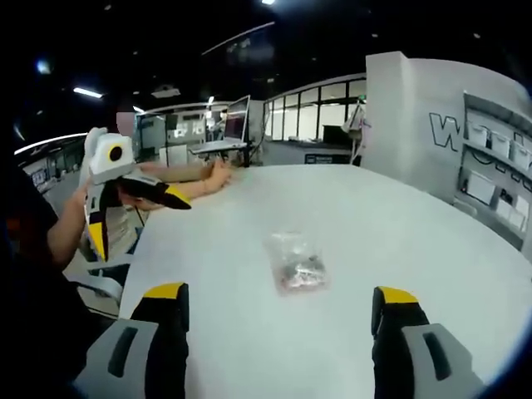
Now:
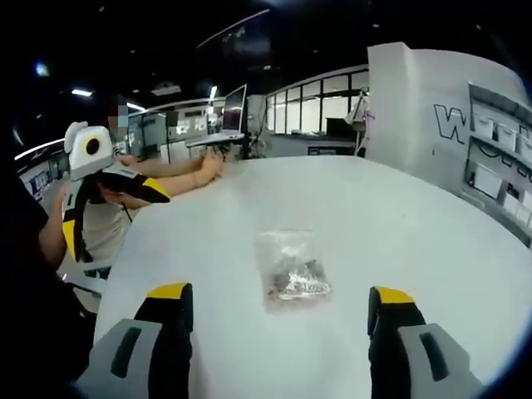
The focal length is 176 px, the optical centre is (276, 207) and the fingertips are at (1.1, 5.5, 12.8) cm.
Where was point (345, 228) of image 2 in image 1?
[340, 232]
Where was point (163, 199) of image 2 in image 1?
[184, 206]
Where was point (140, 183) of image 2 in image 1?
[161, 190]
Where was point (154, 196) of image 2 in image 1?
[175, 203]
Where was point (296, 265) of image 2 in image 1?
[300, 260]
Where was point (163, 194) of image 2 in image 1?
[184, 201]
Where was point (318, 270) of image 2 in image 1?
[319, 264]
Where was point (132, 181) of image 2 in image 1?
[153, 188]
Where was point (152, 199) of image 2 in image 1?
[173, 205]
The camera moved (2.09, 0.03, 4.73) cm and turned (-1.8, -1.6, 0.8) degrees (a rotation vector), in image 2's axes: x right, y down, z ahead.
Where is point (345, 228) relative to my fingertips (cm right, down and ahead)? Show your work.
Same point in image 1: (340, 232)
Lens distortion: small
Corrected for the turn = (340, 232) rotated by (1.8, 1.6, -0.8) degrees = (346, 226)
Shift in y = 226 - 228 = -2 px, too small to triangulate
Estimated depth ≈ 30.7 cm
Right of the camera ≈ 12.8 cm
Down from the camera ≈ 3.9 cm
From the fingertips = (right, down, depth) - fingertips = (12.8, 3.9, 30.7) - (1.1, 5.5, 12.8) = (11.7, -1.6, 17.9) cm
Between the fingers? no
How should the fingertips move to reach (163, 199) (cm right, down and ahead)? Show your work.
Same point in image 1: (184, 206)
Lens distortion: too large to triangulate
Estimated depth ≈ 22.6 cm
Right of the camera ≈ -17.0 cm
Down from the camera ≈ -1.1 cm
From the fingertips = (right, down, depth) - fingertips = (-17.0, -1.1, 22.6) - (1.1, 5.5, 12.8) = (-18.1, -6.6, 9.8) cm
Between the fingers? no
